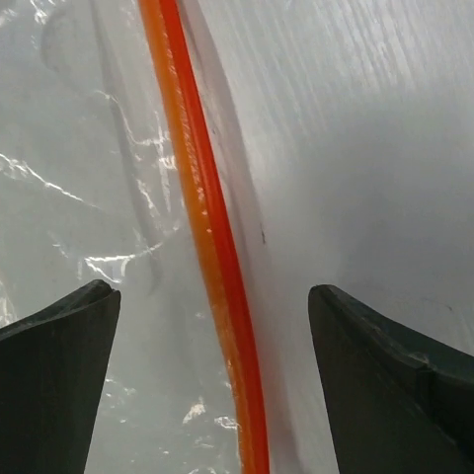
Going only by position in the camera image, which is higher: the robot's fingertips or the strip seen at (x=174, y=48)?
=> the strip seen at (x=174, y=48)
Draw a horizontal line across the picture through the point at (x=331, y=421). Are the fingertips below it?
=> no
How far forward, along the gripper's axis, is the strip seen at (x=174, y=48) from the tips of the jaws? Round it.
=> ~8 centimeters
